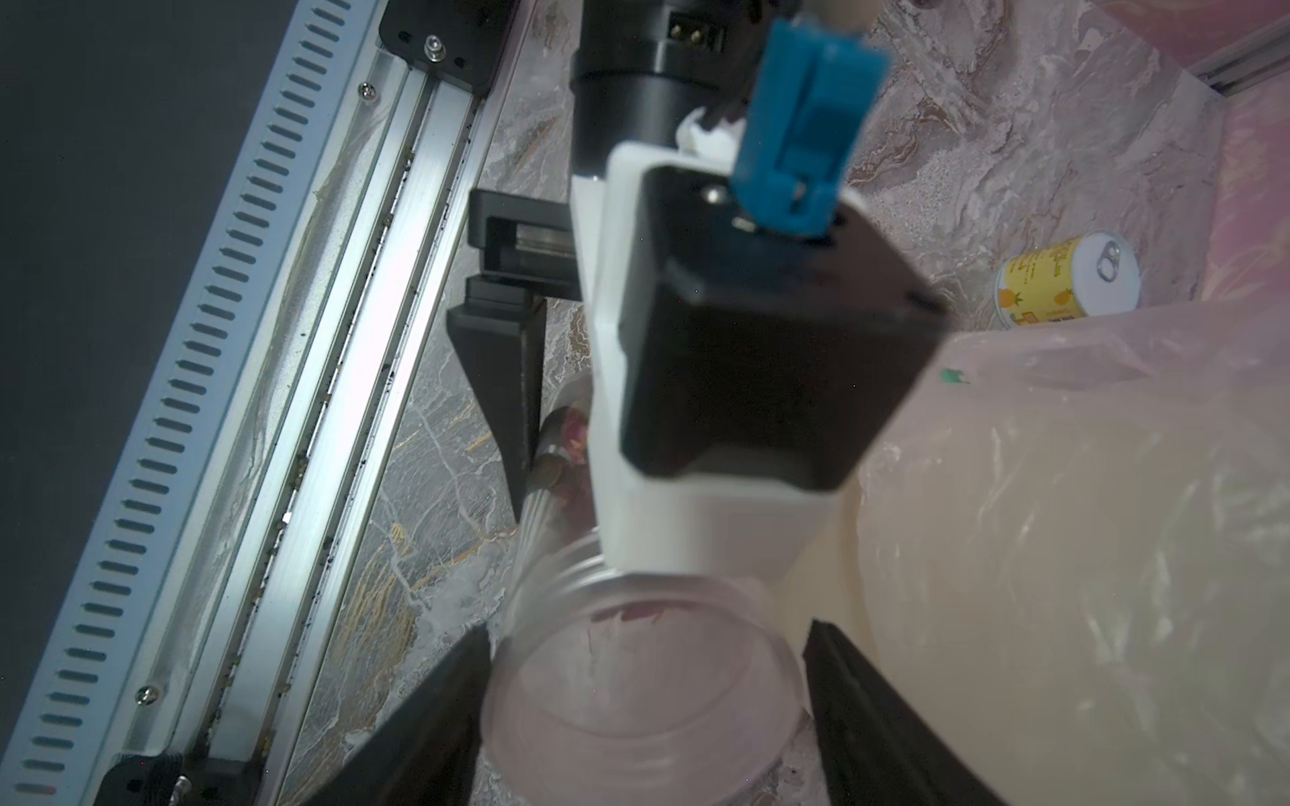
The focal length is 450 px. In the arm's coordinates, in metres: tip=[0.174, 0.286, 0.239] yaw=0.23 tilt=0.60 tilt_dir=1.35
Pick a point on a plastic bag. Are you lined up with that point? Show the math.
Plastic bag: pixel (1072, 522)
Spot straight below the gripper: (554, 498)
Gap right in the picture ≈ 0.123 m
Gap up in the picture ≈ 0.020 m (as if seen from straight overhead; perspective puts the point's pixel below the landing spot)
Picture right, in the arm's axes = (cos(yaw), sin(yaw)) = (cos(0.23), sin(0.23)) = (0.974, 0.228)
Picture up, in the arm's axes = (-sin(yaw), cos(yaw)) = (-0.228, 0.974)
Move = gap right * picture right + gap up * picture up = 0.123 * (0.974, 0.228) + 0.020 * (-0.228, 0.974) = (0.115, 0.048) m
New position = tip + move = (0.174, 0.286) + (0.115, 0.048) = (0.289, 0.334) m
Distance to move = sqrt(0.115^2 + 0.048^2) = 0.125 m
Lined up (within 0.02 m)? 0.125 >= 0.02, so no
